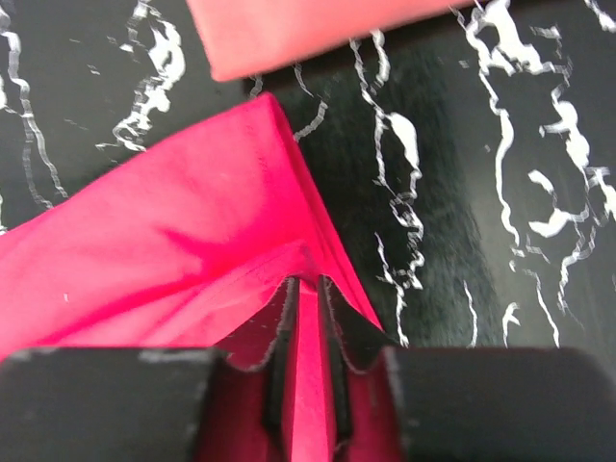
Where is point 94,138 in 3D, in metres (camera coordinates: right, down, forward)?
(-0.118, -0.053, 0.202)

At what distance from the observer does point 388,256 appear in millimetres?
187

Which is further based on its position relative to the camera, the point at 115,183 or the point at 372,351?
the point at 115,183

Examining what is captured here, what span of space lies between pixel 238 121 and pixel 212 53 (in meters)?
0.03

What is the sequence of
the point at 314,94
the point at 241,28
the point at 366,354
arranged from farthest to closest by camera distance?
the point at 314,94, the point at 241,28, the point at 366,354

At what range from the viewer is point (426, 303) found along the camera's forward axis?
0.19 metres

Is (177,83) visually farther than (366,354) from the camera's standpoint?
Yes

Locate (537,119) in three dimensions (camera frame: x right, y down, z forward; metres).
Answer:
(0.101, -0.051, 0.166)

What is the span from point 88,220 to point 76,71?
8.0 centimetres

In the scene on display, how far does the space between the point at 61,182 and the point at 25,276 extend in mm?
56

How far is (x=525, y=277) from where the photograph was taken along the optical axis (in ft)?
0.58

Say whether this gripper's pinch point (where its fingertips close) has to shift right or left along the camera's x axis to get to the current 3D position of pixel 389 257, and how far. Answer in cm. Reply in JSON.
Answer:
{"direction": "right", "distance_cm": 4.0}

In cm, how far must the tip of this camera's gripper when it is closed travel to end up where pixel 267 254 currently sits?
4.1

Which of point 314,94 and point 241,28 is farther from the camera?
point 314,94

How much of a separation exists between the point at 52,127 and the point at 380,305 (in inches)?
7.97

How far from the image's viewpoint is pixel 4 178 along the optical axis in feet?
0.71

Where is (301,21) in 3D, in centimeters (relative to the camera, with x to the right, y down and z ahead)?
(-0.4, -8.5, 14.9)

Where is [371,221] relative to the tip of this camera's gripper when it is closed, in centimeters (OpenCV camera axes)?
(3.1, -2.6, 3.7)

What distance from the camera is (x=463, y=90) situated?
0.556 ft

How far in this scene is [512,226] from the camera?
17.5cm

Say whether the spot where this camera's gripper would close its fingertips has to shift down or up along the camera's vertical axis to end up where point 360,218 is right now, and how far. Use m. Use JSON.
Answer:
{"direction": "up", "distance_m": 0.028}

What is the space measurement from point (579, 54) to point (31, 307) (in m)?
0.30

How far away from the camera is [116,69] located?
194 millimetres

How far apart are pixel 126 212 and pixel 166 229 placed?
0.071 feet

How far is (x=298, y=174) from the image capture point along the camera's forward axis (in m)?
0.18

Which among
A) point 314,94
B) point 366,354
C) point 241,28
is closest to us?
point 366,354

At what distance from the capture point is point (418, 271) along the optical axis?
186 millimetres
